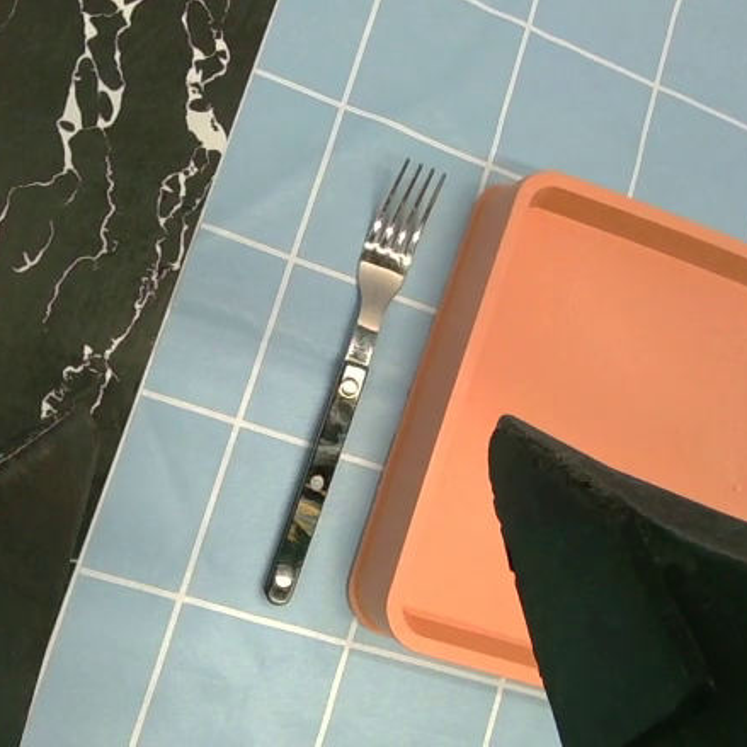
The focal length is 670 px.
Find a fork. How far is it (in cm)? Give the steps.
Location: (393, 237)
Endpoints: (265, 590), (420, 166)
Size in the image = √((420 − 265)² + (590 − 166)²) = 451 px
Real size ≈ 20.8 cm
Depth = focal length × real size ÷ size in the image = 670 × 20.8 ÷ 451 = 30.9 cm
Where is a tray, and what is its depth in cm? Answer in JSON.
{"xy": [669, 347], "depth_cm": 33.7}
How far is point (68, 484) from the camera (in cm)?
13.5
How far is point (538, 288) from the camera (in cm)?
32.6
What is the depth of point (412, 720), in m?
0.311
